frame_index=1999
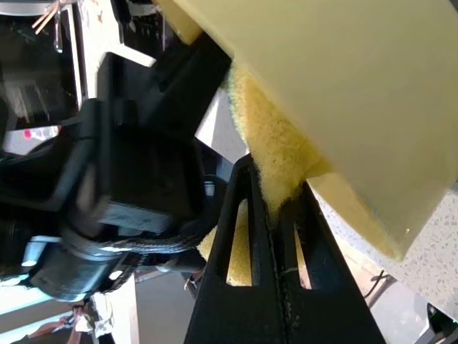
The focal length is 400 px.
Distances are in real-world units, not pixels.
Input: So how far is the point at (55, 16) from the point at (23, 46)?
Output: around 0.149 m
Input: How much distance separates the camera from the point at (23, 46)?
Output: around 1.162 m
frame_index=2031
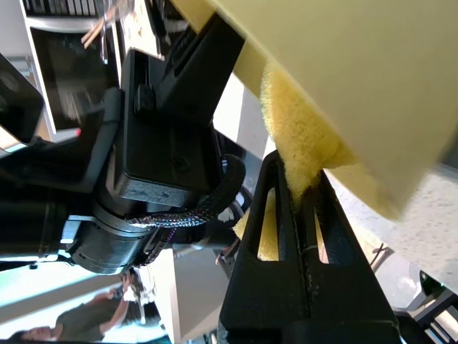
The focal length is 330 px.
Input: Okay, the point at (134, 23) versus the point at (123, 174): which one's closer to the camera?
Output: the point at (123, 174)
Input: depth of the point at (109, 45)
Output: around 1.191 m
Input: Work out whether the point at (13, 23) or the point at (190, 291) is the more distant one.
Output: the point at (190, 291)
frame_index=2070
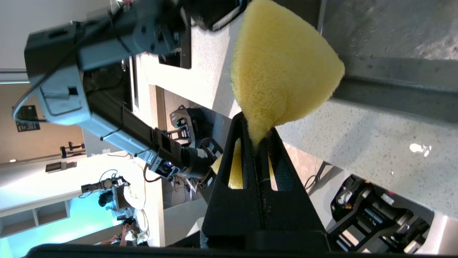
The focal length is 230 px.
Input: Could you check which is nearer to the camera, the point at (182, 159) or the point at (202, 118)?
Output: the point at (182, 159)
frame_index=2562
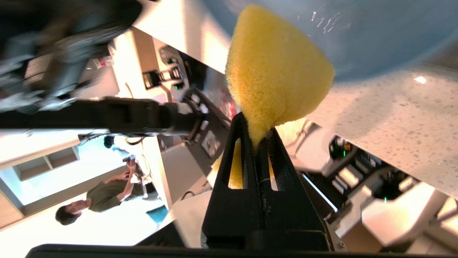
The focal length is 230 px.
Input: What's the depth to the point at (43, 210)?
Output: around 3.140 m
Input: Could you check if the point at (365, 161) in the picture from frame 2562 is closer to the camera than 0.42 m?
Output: no
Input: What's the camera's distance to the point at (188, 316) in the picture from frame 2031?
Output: around 1.707 m
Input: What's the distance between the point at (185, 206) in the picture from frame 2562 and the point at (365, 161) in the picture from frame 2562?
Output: around 0.851 m
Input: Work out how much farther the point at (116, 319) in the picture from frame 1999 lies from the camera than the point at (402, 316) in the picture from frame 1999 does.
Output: around 0.564 m
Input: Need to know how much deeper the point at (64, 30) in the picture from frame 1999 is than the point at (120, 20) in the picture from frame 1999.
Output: around 0.344 m
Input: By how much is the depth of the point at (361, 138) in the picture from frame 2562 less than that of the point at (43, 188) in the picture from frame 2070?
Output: 2.648 m
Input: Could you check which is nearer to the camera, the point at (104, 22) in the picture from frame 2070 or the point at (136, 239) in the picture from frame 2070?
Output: the point at (104, 22) in the picture from frame 2070
